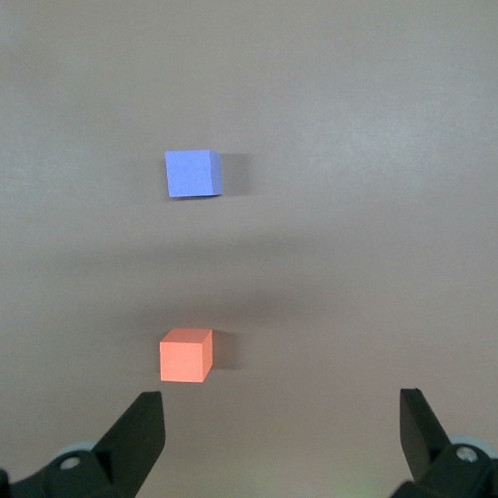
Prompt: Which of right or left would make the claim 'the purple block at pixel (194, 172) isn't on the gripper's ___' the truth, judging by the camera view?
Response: right

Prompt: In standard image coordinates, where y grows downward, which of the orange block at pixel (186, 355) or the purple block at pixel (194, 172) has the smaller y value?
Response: the purple block

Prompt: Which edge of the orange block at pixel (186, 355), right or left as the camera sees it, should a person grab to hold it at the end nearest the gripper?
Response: right

